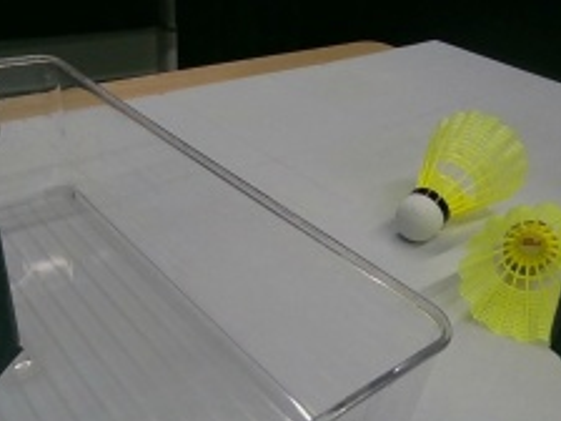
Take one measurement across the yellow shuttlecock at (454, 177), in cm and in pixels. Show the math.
True size ≈ 4.9 cm
Edges: (433, 135), (471, 209)
Apparent size = √((471 − 433)² + (209 − 135)²) = 83 px
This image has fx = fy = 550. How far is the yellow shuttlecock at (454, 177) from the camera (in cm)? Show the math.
Distance from the camera = focal length × true size / apparent size = 550 × 4.9 / 83 = 32.5 cm
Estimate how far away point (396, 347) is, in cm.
15.5
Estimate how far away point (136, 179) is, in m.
0.251
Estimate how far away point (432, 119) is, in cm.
47.7
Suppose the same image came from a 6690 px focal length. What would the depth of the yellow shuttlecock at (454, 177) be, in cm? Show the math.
Distance from the camera = focal length × true size / apparent size = 6690 × 4.9 / 83 = 395.0 cm
